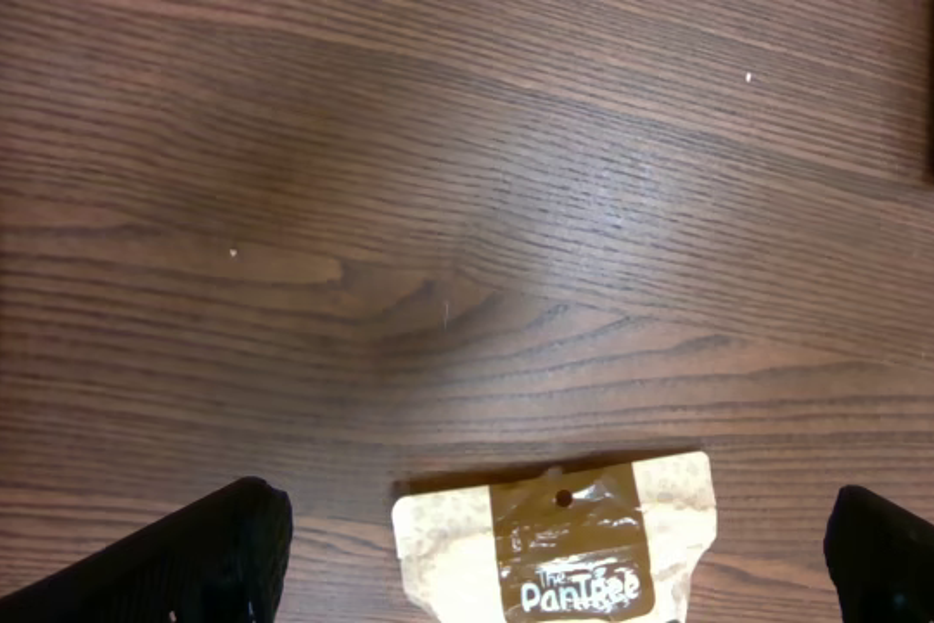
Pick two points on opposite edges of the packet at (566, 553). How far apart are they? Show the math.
True size: about 15.7 cm
Endpoints: (404, 577), (714, 533)
Size in pixels = sqrt((714 - 404)^2 + (577 - 533)^2) = 313 px
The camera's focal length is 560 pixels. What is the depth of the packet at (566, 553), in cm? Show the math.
Depth = focal length * true size / size in pixels = 560 * 15.7 / 313 = 28.1 cm
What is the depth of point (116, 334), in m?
0.235
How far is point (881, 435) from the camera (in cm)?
31.0
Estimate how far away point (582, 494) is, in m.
0.272
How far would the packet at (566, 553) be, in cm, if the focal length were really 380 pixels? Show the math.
Depth = focal length * true size / size in pixels = 380 * 15.7 / 313 = 19.1 cm
